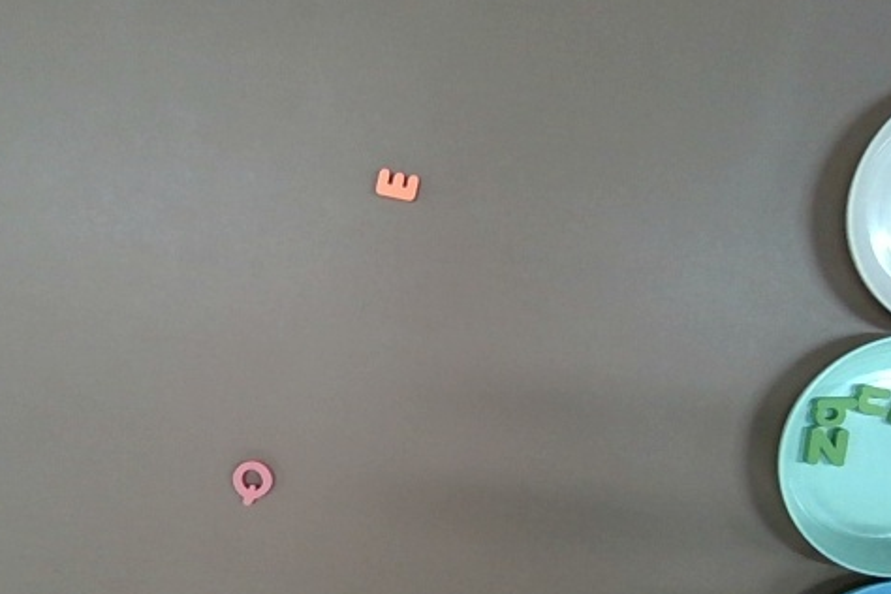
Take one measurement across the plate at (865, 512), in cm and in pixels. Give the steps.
True size ≈ 18.3 cm
Edges: (858, 348), (858, 570)
Size in pixels = 570 − 348 = 222 px
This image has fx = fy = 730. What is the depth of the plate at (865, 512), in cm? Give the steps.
Depth = focal length × true size ÷ size in pixels = 730 × 18.3 ÷ 222 = 60.2 cm
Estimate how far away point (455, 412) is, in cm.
61.0
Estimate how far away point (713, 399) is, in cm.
59.9
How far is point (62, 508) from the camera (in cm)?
63.6
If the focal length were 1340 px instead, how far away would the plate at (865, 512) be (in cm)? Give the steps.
Depth = focal length × true size ÷ size in pixels = 1340 × 18.3 ÷ 222 = 110.5 cm
